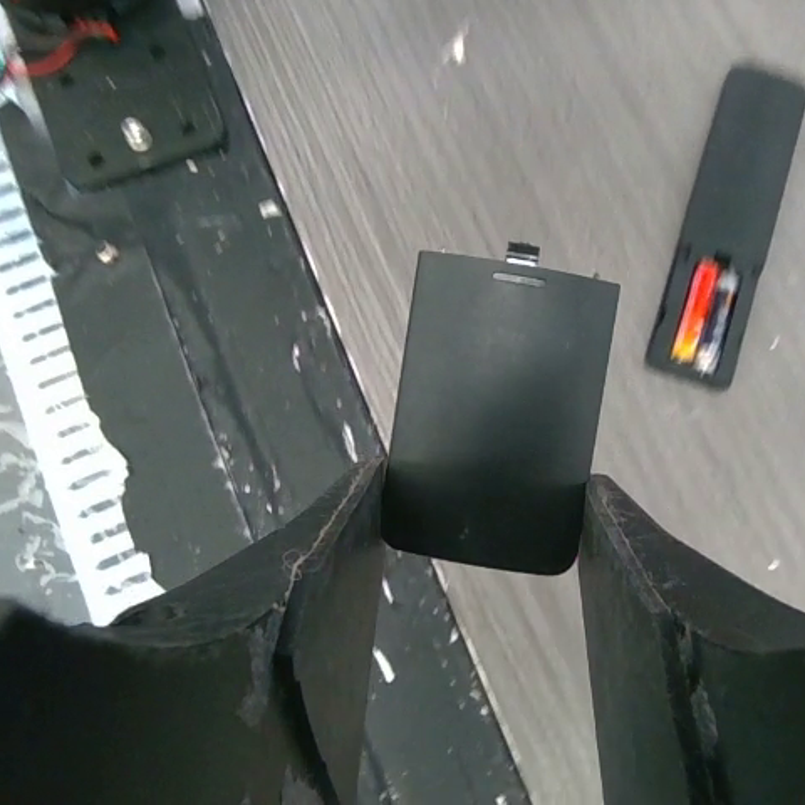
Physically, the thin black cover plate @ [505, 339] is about 2 inches in length.
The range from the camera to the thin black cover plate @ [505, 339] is 5 inches.
